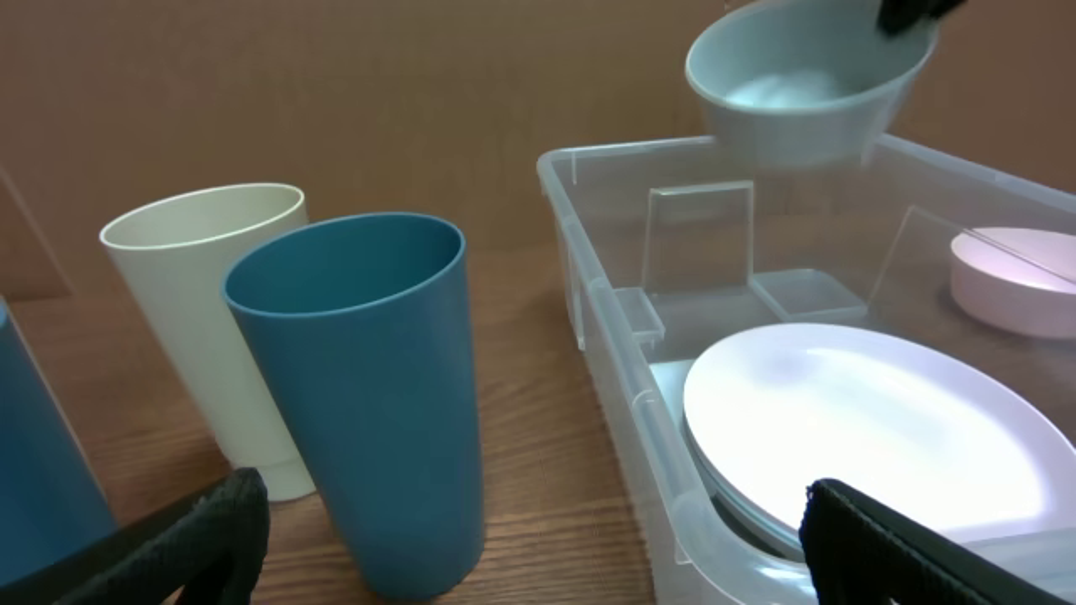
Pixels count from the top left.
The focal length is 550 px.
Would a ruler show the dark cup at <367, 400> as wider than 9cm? no
